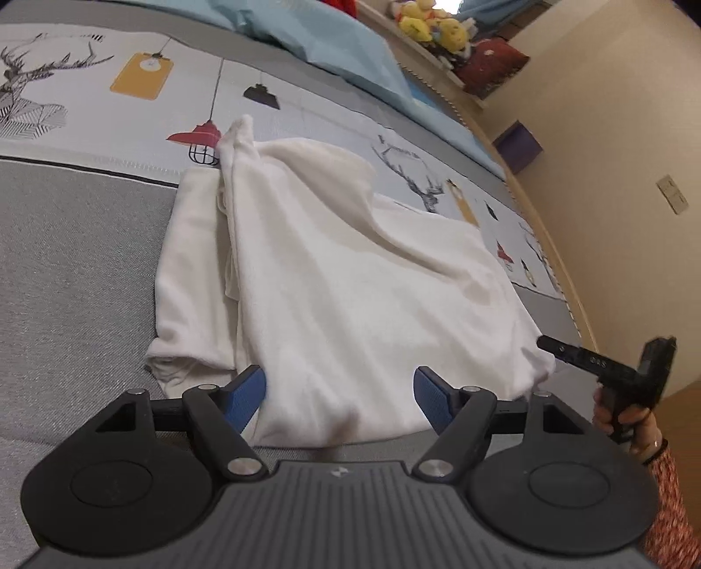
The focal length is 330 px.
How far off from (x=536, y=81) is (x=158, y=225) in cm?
186.5

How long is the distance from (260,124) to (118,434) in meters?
0.38

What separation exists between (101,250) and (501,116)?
183.1 centimetres

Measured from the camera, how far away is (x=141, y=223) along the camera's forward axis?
20.2 centimetres

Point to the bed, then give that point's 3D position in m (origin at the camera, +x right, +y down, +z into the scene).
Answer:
(79,272), at (-0.168, -0.012, 0.158)

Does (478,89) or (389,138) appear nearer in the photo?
(389,138)

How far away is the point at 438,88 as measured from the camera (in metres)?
1.30

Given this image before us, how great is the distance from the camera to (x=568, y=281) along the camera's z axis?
895 mm

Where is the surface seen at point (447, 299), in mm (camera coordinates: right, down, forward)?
(117, 9, 349)

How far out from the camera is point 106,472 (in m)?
0.05

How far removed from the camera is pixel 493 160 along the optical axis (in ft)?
3.64

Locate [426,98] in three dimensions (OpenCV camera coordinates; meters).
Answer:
(0.306, -0.700, 1.006)

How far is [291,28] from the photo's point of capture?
512 mm

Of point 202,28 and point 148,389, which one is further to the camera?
point 202,28

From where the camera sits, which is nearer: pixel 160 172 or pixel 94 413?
pixel 94 413

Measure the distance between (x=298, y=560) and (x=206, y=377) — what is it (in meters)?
0.16

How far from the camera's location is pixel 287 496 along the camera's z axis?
51 millimetres

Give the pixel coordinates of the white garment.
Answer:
[350,280]

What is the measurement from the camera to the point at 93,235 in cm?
17.3
